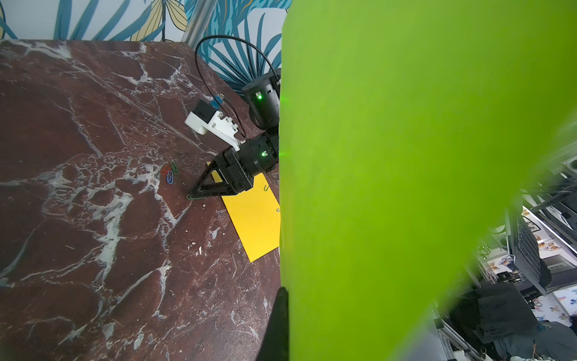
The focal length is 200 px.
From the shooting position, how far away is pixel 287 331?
0.07m

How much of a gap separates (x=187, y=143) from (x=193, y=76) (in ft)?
0.84

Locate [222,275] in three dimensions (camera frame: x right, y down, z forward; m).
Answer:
(-0.105, 0.143, 0.324)

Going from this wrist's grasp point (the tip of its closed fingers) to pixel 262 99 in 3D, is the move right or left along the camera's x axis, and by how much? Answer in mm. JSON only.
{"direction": "left", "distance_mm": 38}

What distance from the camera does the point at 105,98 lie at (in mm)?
350

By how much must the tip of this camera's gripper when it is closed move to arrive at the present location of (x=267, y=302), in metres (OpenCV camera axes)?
(-0.035, 0.150, 0.256)

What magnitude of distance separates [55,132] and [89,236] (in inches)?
5.85

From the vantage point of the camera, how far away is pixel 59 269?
211 millimetres

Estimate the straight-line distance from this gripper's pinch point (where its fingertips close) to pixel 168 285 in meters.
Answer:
0.25

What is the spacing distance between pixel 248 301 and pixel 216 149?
30.8 centimetres

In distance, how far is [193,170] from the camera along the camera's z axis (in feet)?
1.30

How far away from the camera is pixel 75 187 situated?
25.6cm

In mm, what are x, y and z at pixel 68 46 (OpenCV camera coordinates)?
(-388, -220, 357)

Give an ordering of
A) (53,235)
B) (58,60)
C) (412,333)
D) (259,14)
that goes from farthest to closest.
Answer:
(259,14), (58,60), (53,235), (412,333)

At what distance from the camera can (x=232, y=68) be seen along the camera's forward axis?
698mm

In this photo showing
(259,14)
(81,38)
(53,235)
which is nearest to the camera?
(53,235)

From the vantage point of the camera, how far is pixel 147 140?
363 mm

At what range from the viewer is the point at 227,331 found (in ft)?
0.94

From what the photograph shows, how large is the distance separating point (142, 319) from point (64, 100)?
1.052 ft

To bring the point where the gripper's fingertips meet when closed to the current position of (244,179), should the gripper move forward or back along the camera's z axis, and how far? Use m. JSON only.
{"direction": "forward", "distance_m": 0.223}

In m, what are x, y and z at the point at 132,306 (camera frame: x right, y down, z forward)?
(-0.180, 0.137, 0.234)

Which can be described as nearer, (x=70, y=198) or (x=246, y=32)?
(x=70, y=198)

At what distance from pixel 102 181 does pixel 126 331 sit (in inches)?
7.24

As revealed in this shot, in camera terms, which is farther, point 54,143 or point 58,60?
point 58,60

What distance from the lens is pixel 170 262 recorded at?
0.934 ft

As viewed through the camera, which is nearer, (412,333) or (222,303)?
(412,333)
